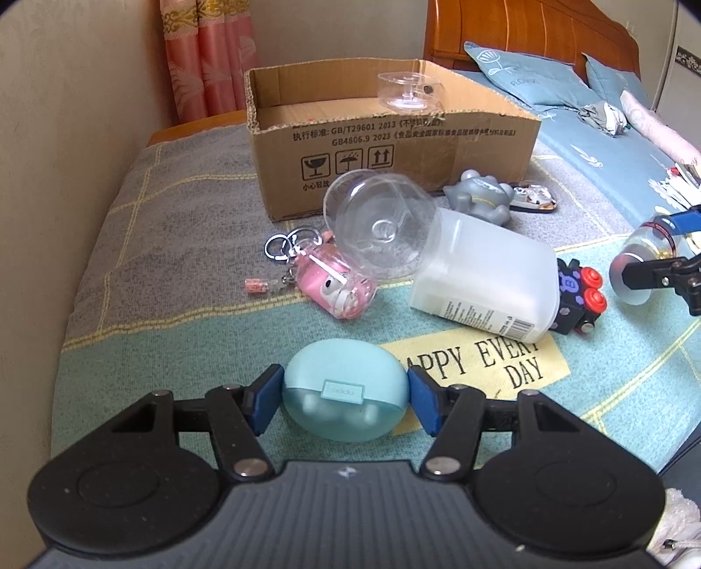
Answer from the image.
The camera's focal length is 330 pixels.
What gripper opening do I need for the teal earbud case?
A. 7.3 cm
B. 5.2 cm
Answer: B
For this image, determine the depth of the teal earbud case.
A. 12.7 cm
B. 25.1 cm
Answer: A
